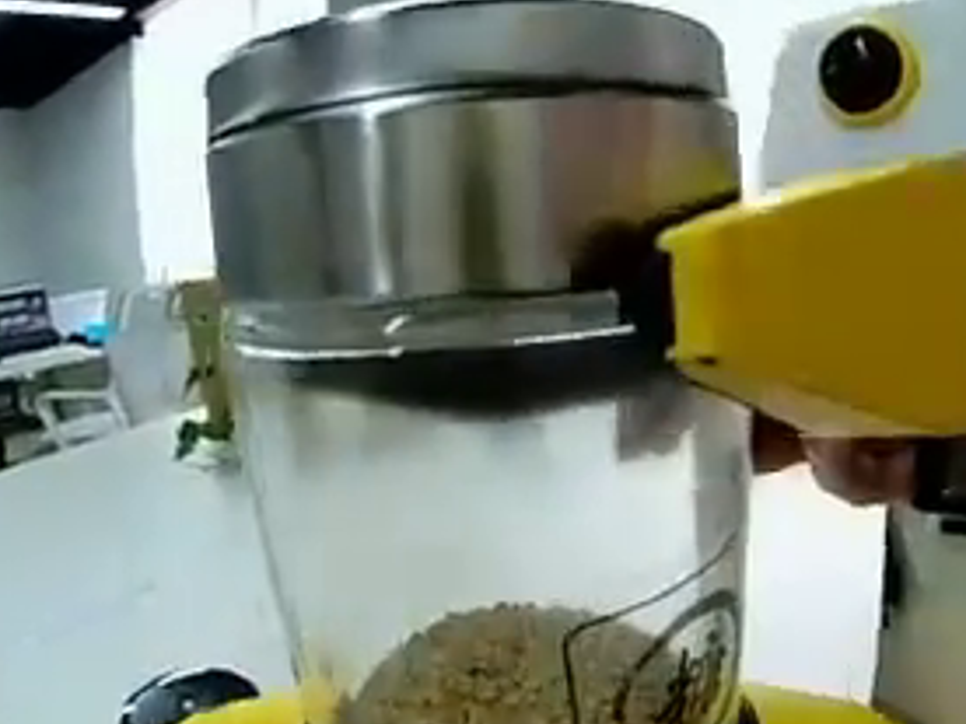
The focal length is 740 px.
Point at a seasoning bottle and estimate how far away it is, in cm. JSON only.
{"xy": [509, 589], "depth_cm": 6.5}
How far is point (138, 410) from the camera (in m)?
1.585
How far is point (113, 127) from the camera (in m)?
3.864
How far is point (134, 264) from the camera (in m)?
3.962
